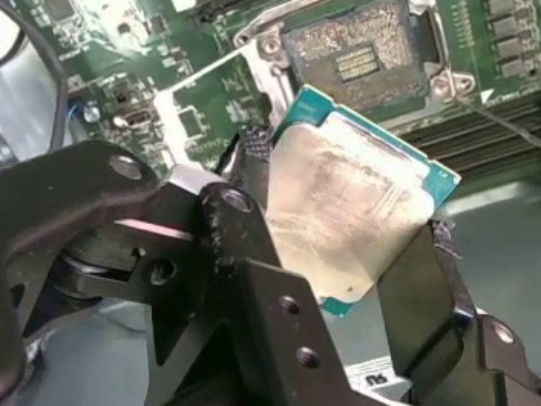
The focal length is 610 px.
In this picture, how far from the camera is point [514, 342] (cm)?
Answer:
11.5 centimetres
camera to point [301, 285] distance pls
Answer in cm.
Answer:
9.3 centimetres
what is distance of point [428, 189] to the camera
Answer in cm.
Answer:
14.5 centimetres
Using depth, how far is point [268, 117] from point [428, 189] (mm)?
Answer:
177 millimetres
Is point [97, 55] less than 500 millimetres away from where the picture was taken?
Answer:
yes
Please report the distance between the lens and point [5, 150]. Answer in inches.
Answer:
13.6 inches
